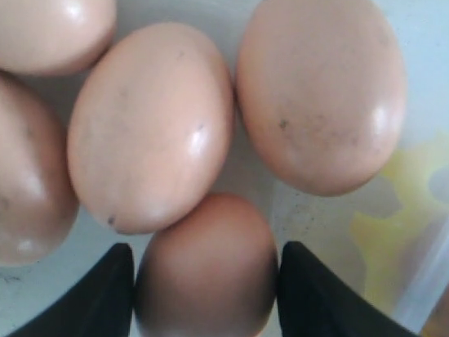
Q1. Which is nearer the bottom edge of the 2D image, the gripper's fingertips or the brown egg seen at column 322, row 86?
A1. the gripper's fingertips

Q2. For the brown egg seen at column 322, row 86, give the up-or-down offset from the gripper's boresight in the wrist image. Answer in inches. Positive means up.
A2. +2.2

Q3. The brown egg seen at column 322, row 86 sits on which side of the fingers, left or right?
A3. right

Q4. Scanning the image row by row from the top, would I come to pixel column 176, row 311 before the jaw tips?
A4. no

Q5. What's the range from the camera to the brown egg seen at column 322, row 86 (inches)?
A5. 3.6

